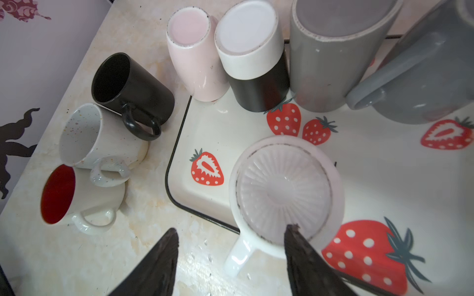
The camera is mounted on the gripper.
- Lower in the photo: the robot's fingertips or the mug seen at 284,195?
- the robot's fingertips
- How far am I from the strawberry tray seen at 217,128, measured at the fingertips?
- 18.8 cm
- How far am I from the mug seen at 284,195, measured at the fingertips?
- 5.8 cm
